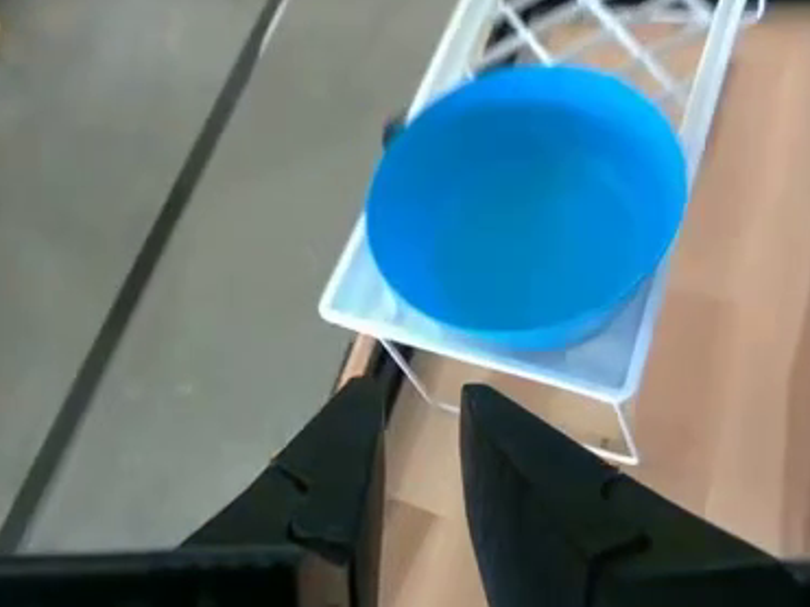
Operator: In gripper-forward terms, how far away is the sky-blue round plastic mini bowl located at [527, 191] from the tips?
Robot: Depth-wise, along the approach, the sky-blue round plastic mini bowl located at [527, 191] lies in front of the fingers by 17.9 cm.
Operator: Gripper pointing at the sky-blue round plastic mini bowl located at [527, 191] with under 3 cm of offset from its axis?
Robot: no
